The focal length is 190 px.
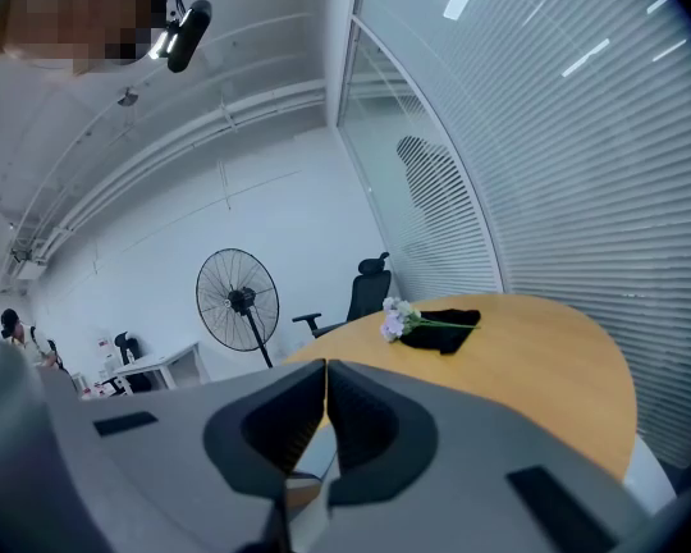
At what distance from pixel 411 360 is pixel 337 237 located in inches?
60.89

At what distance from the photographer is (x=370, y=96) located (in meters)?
0.959

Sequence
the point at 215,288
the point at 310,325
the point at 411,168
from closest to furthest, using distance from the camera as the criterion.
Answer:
1. the point at 411,168
2. the point at 215,288
3. the point at 310,325

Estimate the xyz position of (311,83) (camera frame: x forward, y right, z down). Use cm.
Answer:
(133.7, -30.0, -188.1)

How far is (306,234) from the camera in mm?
1868

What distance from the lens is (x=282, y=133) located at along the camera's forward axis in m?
1.828

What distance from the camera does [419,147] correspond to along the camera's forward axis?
2.700ft

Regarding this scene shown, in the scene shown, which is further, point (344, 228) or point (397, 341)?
point (344, 228)

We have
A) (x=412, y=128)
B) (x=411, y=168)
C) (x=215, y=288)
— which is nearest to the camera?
(x=412, y=128)

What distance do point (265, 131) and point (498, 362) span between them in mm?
2724

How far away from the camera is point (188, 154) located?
166.1cm

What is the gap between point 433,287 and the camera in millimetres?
1217

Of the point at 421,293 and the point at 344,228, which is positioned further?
the point at 344,228

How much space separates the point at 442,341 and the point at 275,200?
1.929 meters

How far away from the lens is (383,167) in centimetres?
126.4

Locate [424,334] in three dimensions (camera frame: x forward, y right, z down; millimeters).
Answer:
(569, 244, 182)

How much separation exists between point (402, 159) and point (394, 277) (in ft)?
3.476

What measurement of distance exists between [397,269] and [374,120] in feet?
3.979

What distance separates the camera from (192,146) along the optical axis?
1382mm

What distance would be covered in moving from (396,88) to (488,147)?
624 millimetres

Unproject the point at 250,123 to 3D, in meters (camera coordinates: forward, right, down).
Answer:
(1.484, -0.967, -1.573)

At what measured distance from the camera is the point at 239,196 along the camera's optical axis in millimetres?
1784
